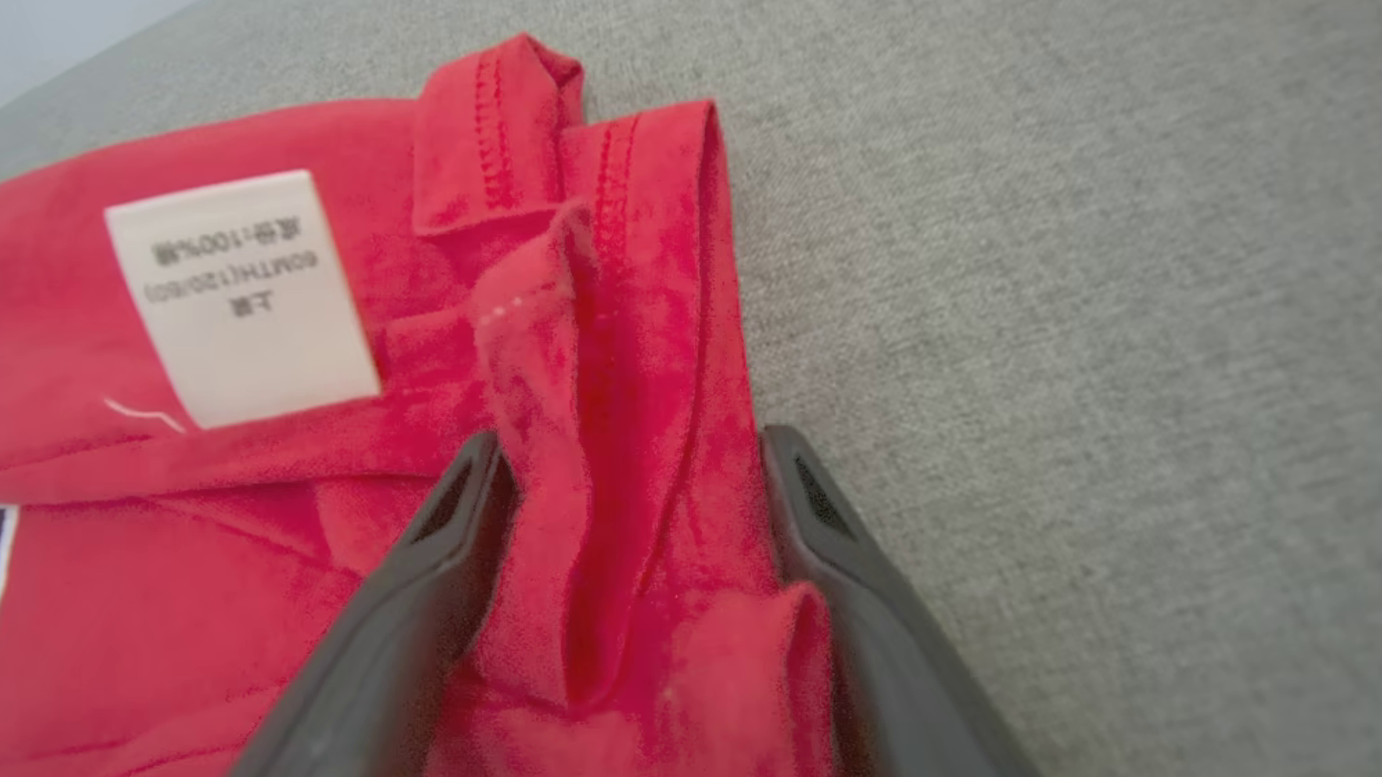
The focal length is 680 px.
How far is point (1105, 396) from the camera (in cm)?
8.9
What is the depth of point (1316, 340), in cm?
8.5
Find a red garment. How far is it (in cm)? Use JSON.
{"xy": [175, 549], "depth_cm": 11.8}
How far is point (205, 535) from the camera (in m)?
0.117
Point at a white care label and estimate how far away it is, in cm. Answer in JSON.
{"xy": [223, 244], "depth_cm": 9.1}
